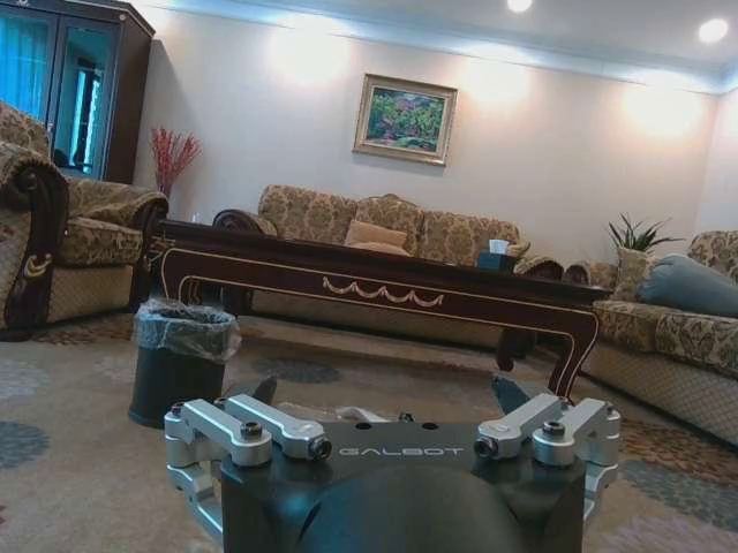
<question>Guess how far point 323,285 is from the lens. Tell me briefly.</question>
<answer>The z-distance from the camera to point 323,285 is 1.70 metres.</answer>
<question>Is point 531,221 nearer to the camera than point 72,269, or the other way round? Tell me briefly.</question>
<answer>In the comparison between point 72,269 and point 531,221, the closer to the camera is point 72,269.</answer>
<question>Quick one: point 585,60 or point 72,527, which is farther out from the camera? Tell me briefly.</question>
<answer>Comparing how far point 72,527 and point 585,60 are from the camera, the farther is point 585,60.</answer>
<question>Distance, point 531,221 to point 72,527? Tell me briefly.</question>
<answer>The 3D distance between point 531,221 and point 72,527 comes to 3.75 metres.</answer>
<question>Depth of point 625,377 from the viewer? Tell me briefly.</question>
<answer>Measured from the camera, point 625,377 is 2.16 metres away.</answer>
